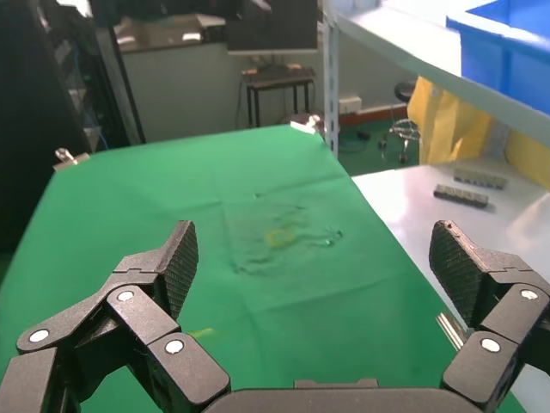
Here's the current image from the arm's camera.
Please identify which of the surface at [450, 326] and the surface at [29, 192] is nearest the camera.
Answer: the surface at [450, 326]
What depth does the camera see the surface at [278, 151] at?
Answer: 28.6in
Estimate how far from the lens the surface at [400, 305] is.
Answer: 16.7in
